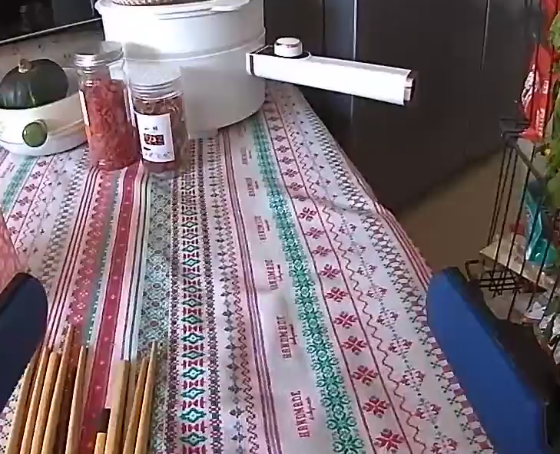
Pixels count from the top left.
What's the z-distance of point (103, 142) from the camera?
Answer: About 52.6 centimetres.
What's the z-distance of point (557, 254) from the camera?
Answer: About 25.9 centimetres.
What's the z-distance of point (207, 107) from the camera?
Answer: About 58.0 centimetres.
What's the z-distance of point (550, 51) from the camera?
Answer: About 32.9 centimetres.
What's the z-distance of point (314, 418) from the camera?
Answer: About 28.7 centimetres.
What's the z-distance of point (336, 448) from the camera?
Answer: About 26.8 centimetres.
